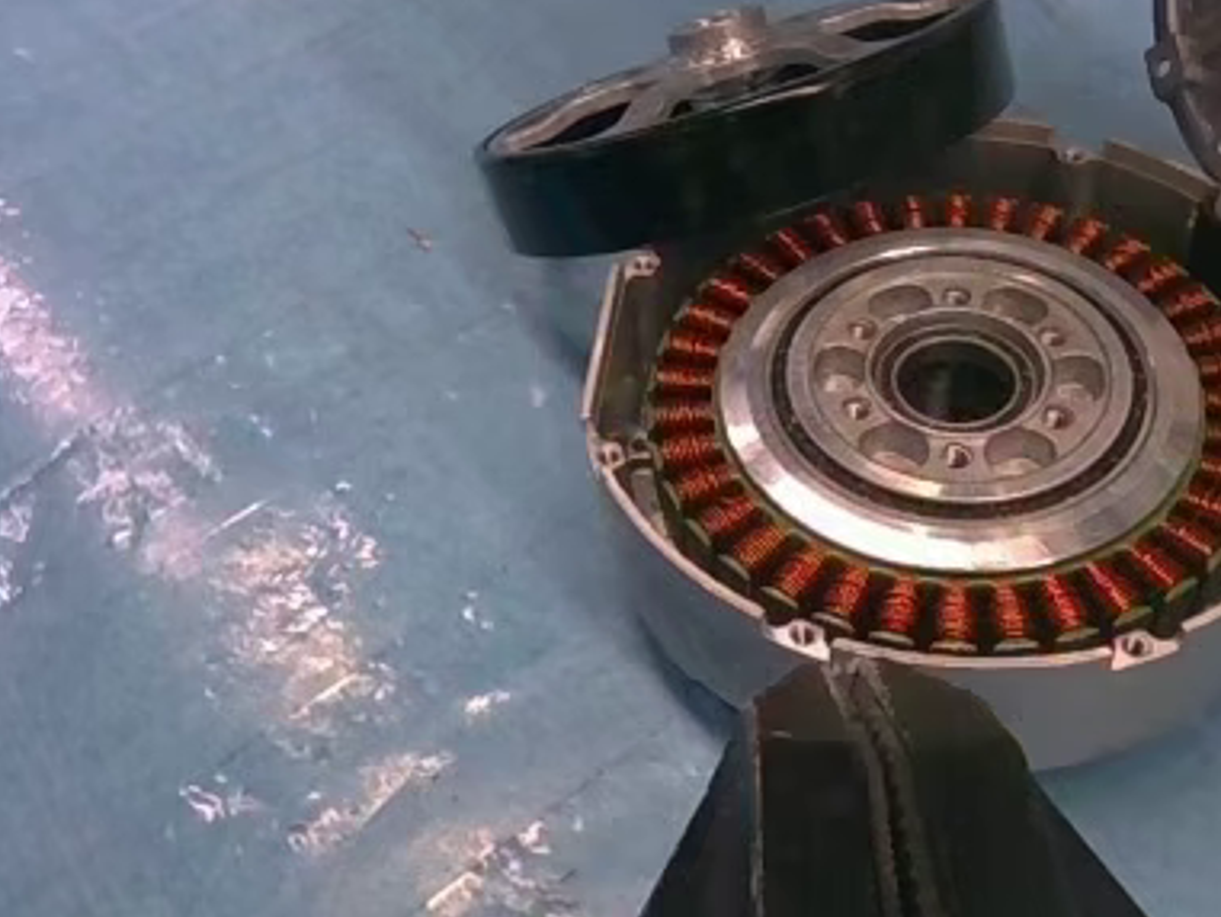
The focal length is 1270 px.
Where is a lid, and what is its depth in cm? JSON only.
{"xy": [767, 113], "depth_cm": 16.1}
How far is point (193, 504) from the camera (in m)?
0.195
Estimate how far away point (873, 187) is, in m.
0.186
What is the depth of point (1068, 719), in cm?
13.9
